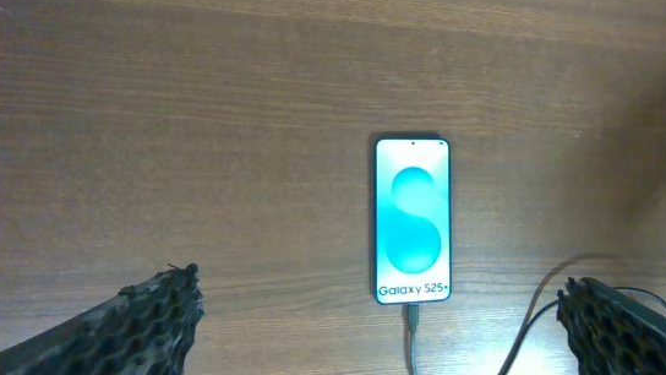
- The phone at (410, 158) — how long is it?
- 157 mm
